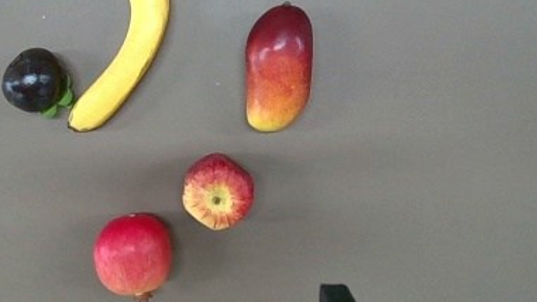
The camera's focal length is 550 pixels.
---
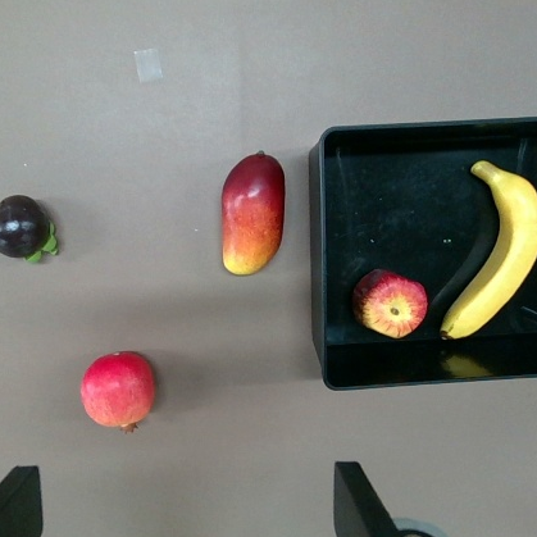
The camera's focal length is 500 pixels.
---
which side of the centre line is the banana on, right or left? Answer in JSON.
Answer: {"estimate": "right"}
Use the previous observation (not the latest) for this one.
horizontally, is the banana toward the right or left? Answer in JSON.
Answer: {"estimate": "left"}
